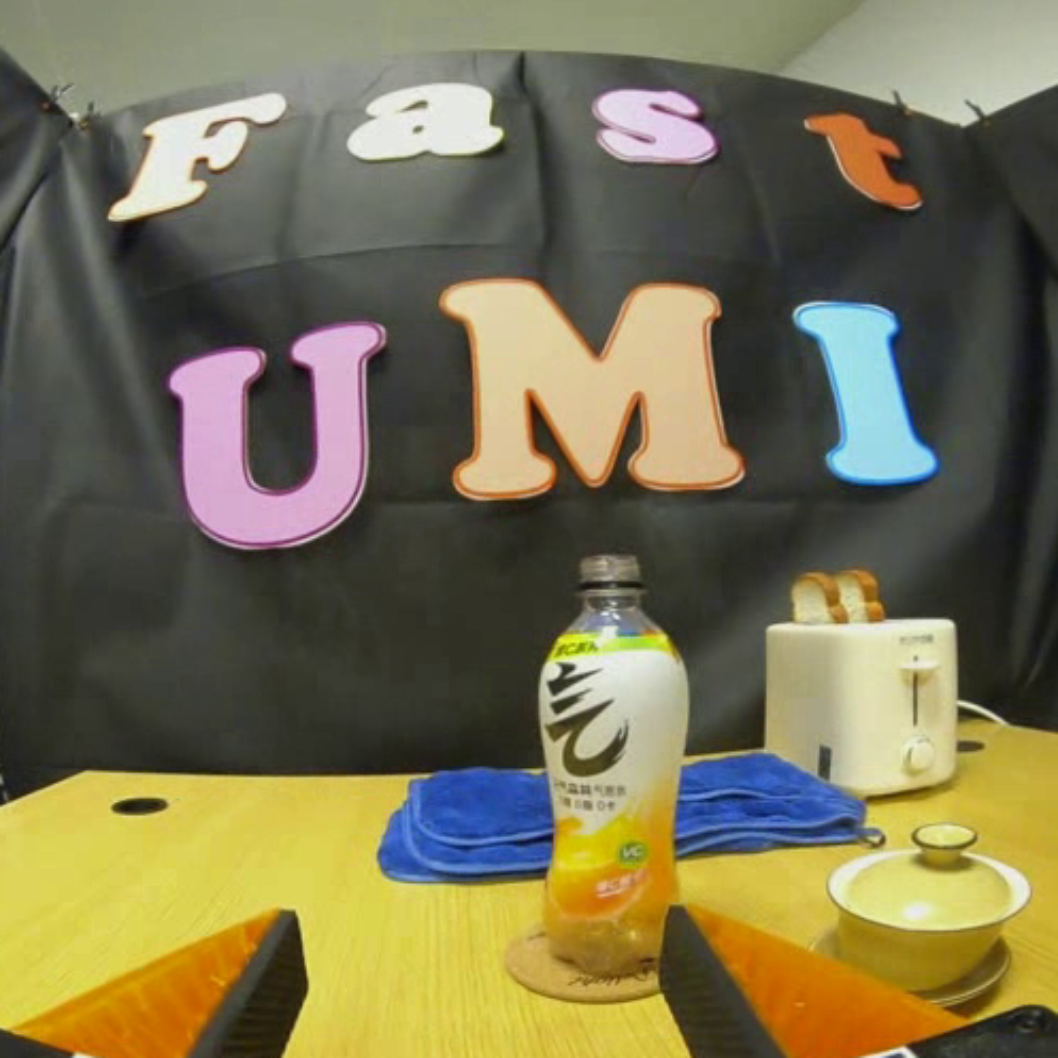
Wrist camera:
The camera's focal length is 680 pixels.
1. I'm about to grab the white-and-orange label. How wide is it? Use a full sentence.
Measured across, the white-and-orange label comes to 4.9 cm.
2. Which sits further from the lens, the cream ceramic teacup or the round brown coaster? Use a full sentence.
Between the round brown coaster and the cream ceramic teacup, the more distant from the lens is the round brown coaster.
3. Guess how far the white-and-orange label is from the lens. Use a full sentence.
Measured from the camera, the white-and-orange label is 24.9 cm away.
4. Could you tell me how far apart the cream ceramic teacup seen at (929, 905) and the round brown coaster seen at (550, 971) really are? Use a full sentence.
Measured in 3D, the distance from the cream ceramic teacup to the round brown coaster is 16.5 cm.
